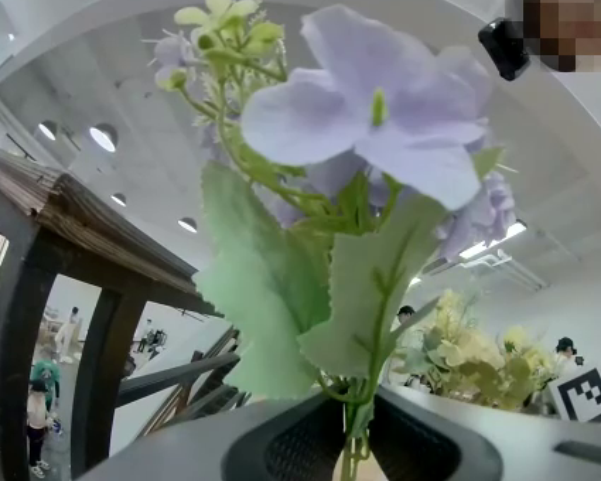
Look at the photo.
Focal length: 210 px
1. The surface at x=296, y=309 — depth, in centimetres? Tell me briefly.
Close to 8 centimetres.
2. Guess how far the surface at x=242, y=259 is from the lens. (in centimetres) Tell me briefly.
9 centimetres from the camera.
3. how far between the surface at x=335, y=406 and the surface at x=539, y=324
(in centimetres) Tell me briefly.
Roughly 402 centimetres in a straight line.
4. Camera distance of the surface at x=539, y=324, in centimetres? Tell me briefly.
Around 177 centimetres.
5. Quick one: depth of the surface at x=335, y=406, in centimetres? Tell me briefly.
The camera is 8 centimetres from the surface at x=335, y=406.
6. distance camera the surface at x=470, y=184
(in centimetres) Tell me briefly.
Close to 5 centimetres.
7. How far does the surface at x=505, y=146 lie from the point of view of this shot, in centimetres? Tell me briefly.
Its depth is about 154 centimetres.
8. Could you estimate how far the surface at x=426, y=405 is from the camera, in centimetres? Tell me briefly.
Depth: 6 centimetres.
